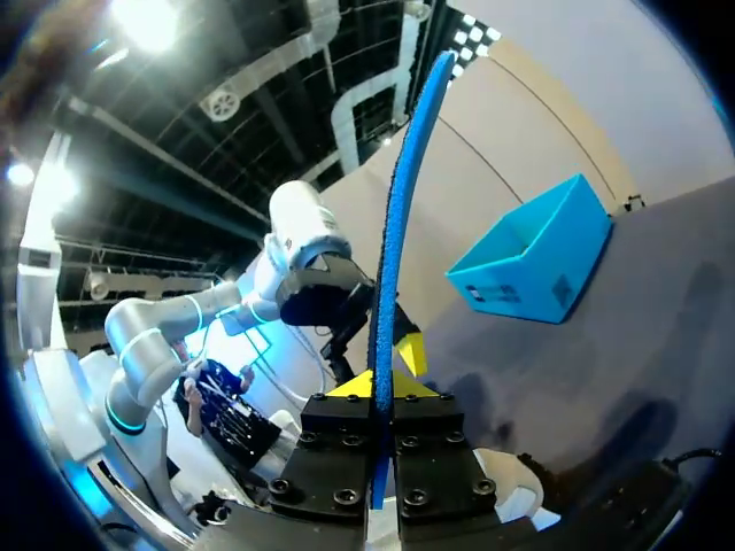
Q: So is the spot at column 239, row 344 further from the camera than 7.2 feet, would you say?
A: nope
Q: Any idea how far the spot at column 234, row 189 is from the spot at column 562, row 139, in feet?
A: 19.1
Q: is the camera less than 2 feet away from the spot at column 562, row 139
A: nope
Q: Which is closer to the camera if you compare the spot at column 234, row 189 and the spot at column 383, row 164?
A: spot at column 383, row 164
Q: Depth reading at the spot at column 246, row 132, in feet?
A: 11.5
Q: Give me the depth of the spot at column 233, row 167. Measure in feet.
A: 12.9
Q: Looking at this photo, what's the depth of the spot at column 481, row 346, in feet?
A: 1.6
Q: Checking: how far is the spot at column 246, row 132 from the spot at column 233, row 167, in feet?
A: 2.7
